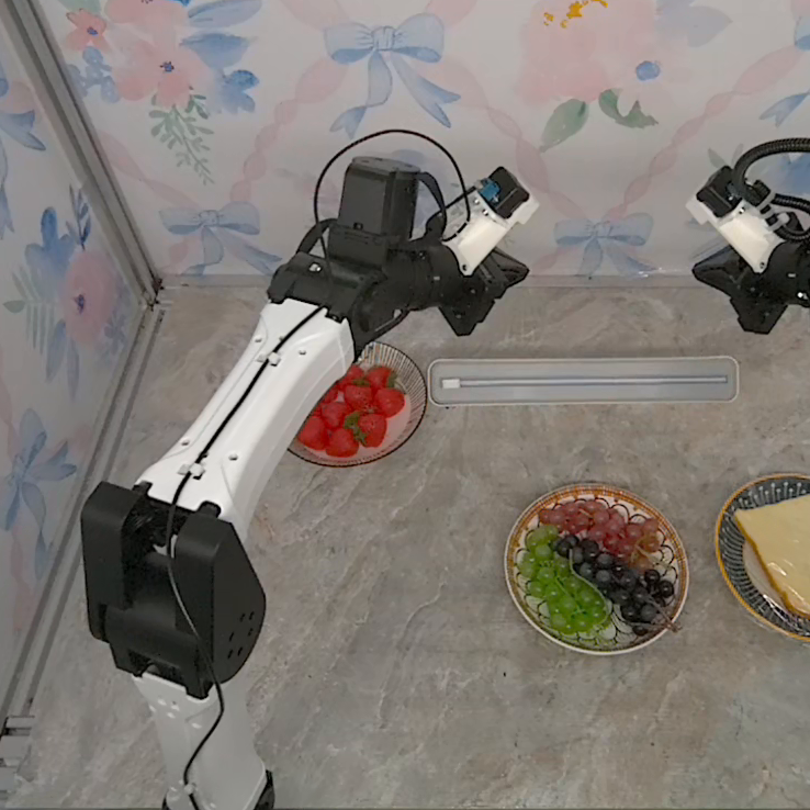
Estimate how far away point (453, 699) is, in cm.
85.5
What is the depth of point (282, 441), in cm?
55.6
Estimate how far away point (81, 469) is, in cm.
108.4
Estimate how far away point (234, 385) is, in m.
0.549
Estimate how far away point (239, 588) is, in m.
0.502
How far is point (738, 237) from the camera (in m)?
0.726
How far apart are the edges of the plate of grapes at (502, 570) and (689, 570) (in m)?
0.210
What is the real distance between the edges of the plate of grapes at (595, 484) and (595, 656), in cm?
19.7
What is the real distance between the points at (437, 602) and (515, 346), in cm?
39.0
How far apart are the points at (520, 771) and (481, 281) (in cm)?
48.5
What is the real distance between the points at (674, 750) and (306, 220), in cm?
83.6
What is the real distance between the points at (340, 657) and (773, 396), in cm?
64.9
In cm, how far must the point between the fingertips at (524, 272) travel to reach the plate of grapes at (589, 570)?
33.3
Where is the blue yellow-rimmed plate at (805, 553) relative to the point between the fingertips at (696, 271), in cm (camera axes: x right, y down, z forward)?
14.3, 30.6, 8.4
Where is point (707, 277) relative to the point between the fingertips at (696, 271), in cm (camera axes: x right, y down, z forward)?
0.8, 0.7, -1.3
